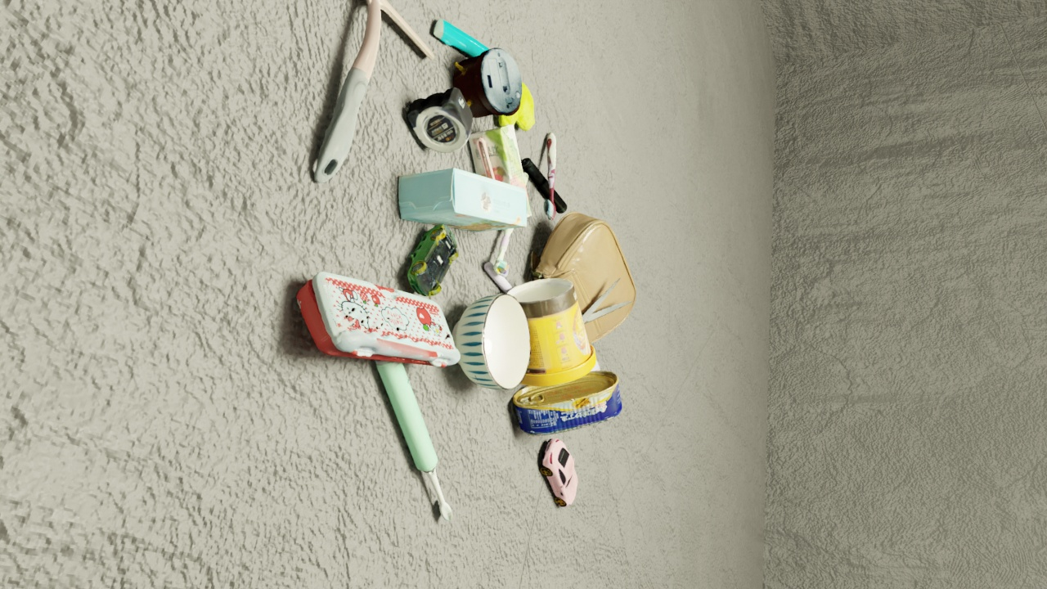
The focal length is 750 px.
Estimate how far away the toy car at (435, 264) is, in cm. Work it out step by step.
Endpoints: (447, 226), (414, 292)
Physical size ≈ 8.3 cm
Size in pixels = √((447 - 414)² + (292 - 226)²) = 74 px
Distance = focal length · physical size / size in pixels = 750 · 8.3 / 74 = 84.1 cm
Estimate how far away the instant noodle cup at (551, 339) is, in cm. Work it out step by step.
Endpoints: (544, 278), (561, 383)
Physical size ≈ 14.2 cm
Size in pixels = √((561 - 544)² + (383 - 278)²) = 106 px
Distance = focal length · physical size / size in pixels = 750 · 14.2 / 106 = 100.5 cm
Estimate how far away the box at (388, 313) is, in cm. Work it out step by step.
Endpoints: (298, 306), (454, 342)
Physical size ≈ 15.8 cm
Size in pixels = √((454 - 298)² + (342 - 306)²) = 160 px
Distance = focal length · physical size / size in pixels = 750 · 15.8 / 160 = 74.1 cm
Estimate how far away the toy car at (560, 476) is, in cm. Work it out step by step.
Endpoints: (545, 442), (573, 502)
Physical size ≈ 10.0 cm
Size in pixels = √((573 - 545)² + (502 - 442)²) = 66 px
Distance = focal length · physical size / size in pixels = 750 · 10.0 / 66 = 113.6 cm
